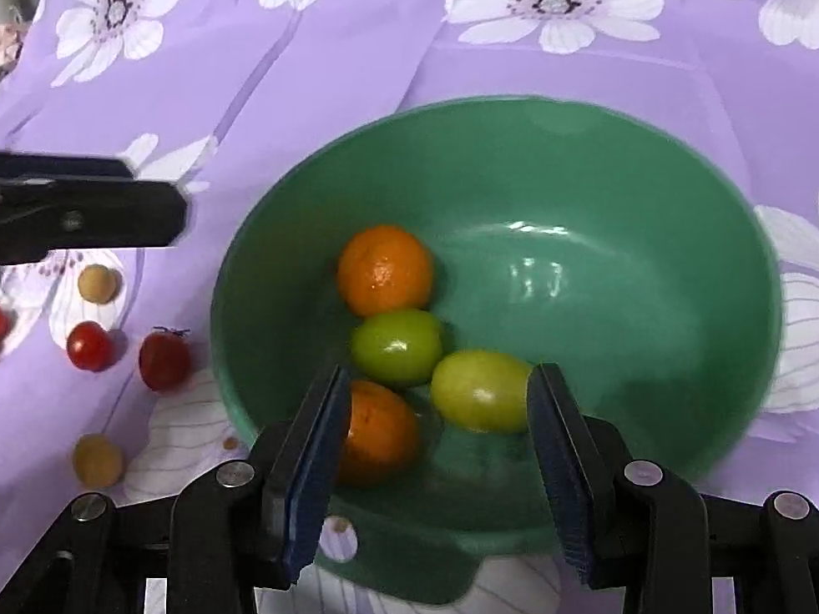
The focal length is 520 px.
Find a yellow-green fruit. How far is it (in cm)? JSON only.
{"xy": [476, 385], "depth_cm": 18.6}
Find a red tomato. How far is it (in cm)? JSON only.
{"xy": [86, 344], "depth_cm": 22.8}
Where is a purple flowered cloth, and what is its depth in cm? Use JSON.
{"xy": [791, 12], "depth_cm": 43.6}
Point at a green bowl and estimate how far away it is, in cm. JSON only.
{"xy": [587, 242], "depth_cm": 25.1}
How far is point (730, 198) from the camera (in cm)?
17.7
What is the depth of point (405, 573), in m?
0.104
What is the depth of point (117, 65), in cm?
53.7
